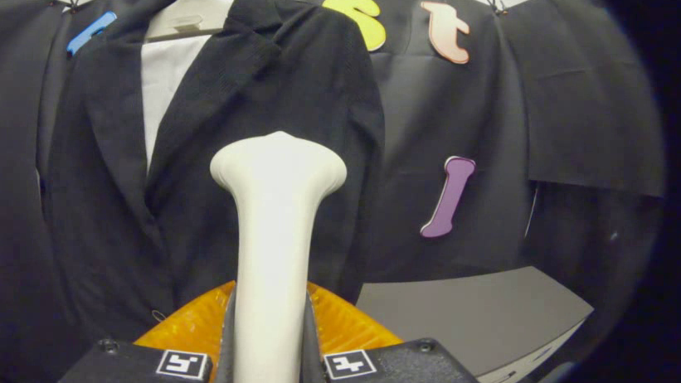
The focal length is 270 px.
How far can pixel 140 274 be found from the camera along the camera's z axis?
210mm

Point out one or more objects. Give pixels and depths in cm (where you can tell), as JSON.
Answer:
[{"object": "pale hanger", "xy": [190, 12]}, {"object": "grey worktop", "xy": [472, 314], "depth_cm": 37.5}, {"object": "garment steamer", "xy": [274, 272], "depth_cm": 11.6}, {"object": "jacket", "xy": [200, 157], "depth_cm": 21.9}, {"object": "white shirt", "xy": [167, 81], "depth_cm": 20.6}]

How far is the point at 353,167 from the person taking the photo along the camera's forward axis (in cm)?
25.7

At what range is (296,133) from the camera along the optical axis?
24.0 centimetres

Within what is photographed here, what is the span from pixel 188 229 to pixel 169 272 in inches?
2.34

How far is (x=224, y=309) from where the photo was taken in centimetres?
10.2

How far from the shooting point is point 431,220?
0.84m

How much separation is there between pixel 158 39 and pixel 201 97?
134 mm

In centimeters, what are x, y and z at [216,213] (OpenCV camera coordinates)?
(-11.3, 2.5, 22.9)

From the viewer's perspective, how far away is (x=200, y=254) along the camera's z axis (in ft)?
0.75

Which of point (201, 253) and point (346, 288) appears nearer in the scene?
point (201, 253)

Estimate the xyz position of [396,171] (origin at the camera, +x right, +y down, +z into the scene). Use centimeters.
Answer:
(16.3, -6.3, 75.0)

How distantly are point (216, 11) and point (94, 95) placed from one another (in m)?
0.18

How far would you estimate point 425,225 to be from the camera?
0.82m

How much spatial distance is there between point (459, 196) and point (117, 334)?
954 mm

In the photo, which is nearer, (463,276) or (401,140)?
(401,140)

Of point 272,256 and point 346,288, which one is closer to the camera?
point 272,256

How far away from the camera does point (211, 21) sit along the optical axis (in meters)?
0.21
